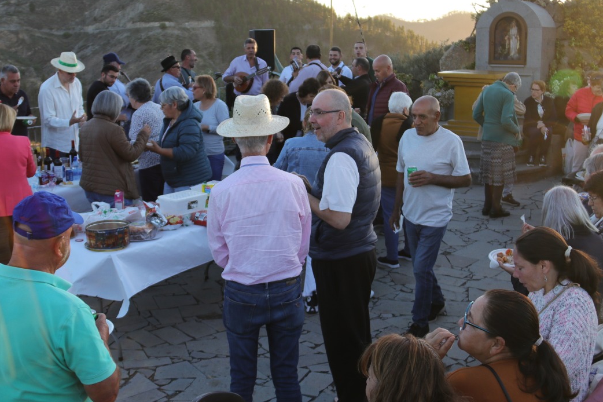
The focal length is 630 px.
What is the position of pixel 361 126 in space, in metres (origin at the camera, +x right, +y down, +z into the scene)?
(0.53, -0.65, 5.54)

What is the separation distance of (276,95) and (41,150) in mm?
2804

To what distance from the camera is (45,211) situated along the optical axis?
2.06 m

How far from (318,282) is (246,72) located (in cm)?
727

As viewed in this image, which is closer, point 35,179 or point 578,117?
point 35,179

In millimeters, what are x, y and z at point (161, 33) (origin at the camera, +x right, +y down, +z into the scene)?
(-10365, -12375, 45352)

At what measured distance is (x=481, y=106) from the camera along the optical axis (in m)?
8.57

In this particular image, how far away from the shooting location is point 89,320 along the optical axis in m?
2.06

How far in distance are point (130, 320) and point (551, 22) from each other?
1197cm

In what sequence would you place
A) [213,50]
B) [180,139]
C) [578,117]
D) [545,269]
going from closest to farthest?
[545,269], [180,139], [578,117], [213,50]

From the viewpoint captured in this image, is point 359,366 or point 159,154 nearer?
point 359,366

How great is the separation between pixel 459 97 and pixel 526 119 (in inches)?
78.1

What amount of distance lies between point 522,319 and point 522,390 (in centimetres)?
25

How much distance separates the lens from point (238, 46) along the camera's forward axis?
4770cm

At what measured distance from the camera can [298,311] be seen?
11.1 ft

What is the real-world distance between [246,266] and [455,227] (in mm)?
5602

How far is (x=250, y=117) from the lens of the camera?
3.41 metres

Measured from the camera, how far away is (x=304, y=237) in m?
3.45

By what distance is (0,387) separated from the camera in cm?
203

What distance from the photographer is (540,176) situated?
11.1 meters

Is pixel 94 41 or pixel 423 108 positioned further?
pixel 94 41

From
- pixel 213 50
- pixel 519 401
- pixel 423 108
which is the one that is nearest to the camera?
pixel 519 401

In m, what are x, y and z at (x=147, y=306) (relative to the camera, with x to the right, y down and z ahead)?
(-1.46, 1.00, 5.85)
